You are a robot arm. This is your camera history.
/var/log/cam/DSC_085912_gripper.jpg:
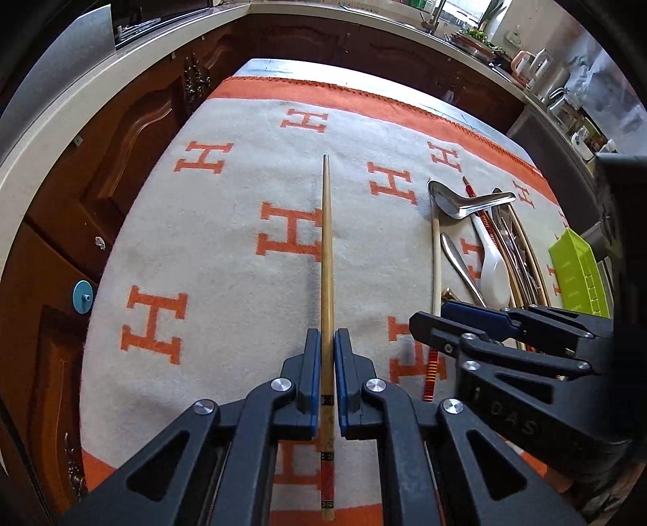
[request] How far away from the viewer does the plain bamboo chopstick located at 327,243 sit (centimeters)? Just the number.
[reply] 14.9
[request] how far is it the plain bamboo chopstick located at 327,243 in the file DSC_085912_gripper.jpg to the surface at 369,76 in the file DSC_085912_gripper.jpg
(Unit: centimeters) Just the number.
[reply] 40.5
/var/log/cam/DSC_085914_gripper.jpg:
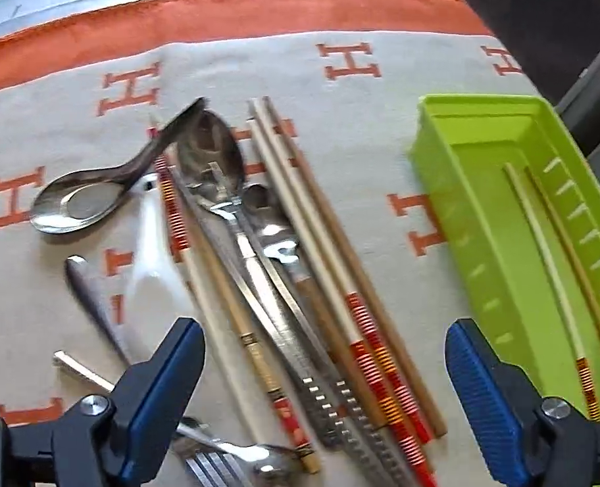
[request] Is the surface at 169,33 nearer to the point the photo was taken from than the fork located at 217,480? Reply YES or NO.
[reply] NO
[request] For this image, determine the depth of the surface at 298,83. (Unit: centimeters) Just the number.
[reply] 28.3
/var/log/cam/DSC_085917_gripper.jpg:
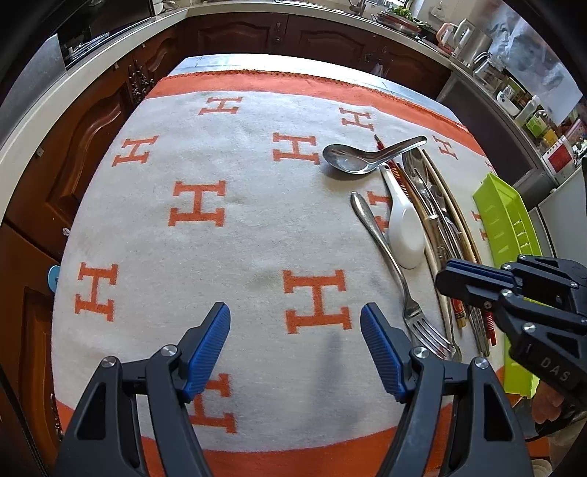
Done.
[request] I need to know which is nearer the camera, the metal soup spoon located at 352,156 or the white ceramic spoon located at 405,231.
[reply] white ceramic spoon
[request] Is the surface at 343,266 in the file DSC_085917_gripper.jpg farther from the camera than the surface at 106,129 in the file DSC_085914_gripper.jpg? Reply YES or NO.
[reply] NO
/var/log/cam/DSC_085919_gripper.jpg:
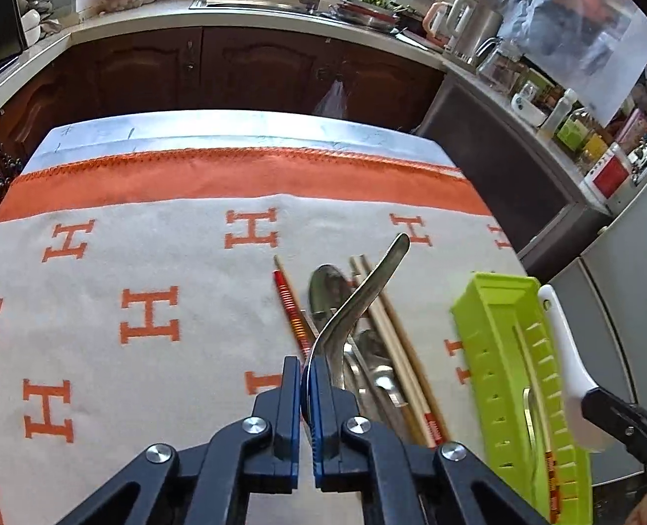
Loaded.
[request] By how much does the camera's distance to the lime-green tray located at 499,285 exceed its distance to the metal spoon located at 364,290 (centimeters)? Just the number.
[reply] 12.5
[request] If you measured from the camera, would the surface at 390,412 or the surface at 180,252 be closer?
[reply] surface at 390,412
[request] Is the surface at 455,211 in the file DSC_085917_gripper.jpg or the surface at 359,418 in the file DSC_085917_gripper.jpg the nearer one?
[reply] surface at 359,418 in the file DSC_085917_gripper.jpg
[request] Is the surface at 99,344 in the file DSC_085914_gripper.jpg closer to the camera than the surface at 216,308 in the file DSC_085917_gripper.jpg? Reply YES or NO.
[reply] NO
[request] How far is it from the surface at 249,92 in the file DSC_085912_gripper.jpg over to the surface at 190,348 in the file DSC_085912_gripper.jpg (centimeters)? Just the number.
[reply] 30.1
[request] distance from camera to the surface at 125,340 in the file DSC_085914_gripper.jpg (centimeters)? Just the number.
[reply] 19.3
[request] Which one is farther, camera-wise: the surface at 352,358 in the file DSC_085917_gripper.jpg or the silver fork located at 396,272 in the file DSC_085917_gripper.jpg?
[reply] silver fork located at 396,272 in the file DSC_085917_gripper.jpg
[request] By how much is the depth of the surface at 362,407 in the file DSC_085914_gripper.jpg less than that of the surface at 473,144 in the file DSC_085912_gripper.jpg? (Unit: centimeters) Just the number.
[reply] 11.3
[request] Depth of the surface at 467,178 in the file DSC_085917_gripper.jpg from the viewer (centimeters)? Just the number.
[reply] 26.4
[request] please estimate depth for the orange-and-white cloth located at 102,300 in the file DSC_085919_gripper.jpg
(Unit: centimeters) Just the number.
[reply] 18.5
